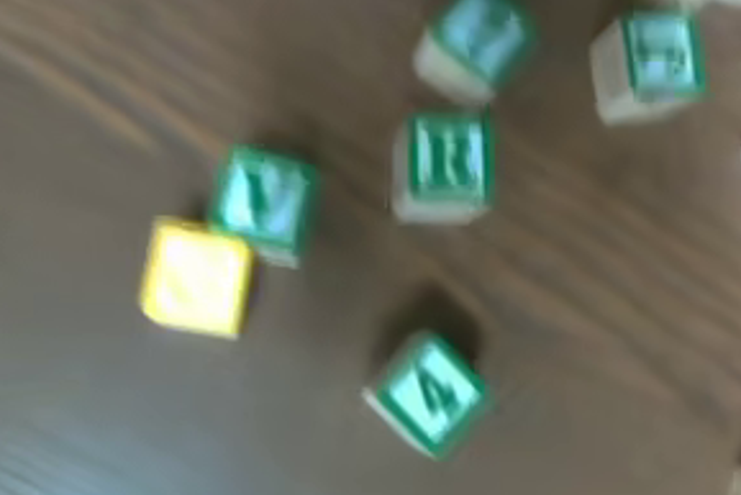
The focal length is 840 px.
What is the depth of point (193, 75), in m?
0.303
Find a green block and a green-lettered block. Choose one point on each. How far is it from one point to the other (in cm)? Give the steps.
Green block: at (265, 198), depth ≈ 27.5 cm
Green-lettered block: at (447, 142), depth ≈ 28.6 cm
Gap across the image ≈ 6.4 cm
Depth gap = 28.6 − 27.5 = 1.1 cm
Total distance = √(gap across the image² + depth gap²) = √(6.4² + 1.1²) = 6.5 cm
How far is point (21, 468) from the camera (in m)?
0.285
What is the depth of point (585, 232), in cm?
32.4
